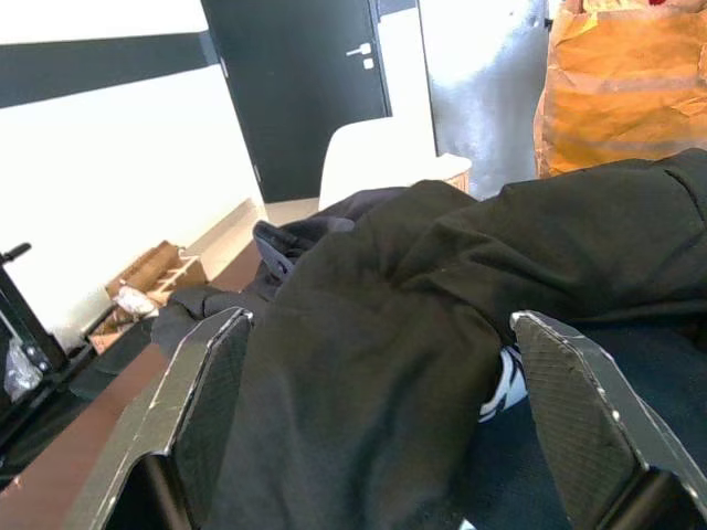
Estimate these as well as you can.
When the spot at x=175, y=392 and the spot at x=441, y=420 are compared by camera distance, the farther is the spot at x=441, y=420.
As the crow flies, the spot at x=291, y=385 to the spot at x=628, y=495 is 11.2 centimetres.
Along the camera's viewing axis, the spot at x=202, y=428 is 7.6 centimetres out.
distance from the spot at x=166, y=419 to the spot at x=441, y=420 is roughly 10.5 centimetres
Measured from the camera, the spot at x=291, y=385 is 15.9 centimetres away.
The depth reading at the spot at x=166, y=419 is 7.0 centimetres.
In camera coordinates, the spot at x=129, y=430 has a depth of 6.9 centimetres.
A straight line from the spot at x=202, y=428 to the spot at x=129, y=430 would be 1.2 centimetres long.
